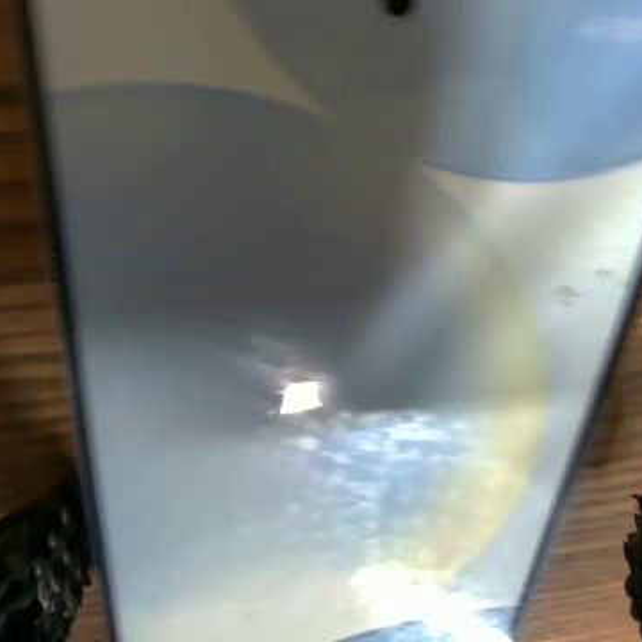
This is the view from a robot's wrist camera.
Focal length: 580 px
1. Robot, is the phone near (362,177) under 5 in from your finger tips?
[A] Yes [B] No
A
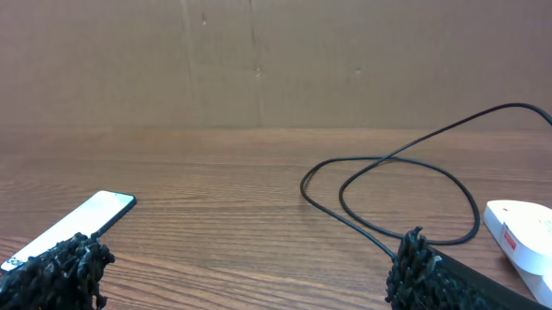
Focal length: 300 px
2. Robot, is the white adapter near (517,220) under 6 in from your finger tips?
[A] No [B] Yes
A
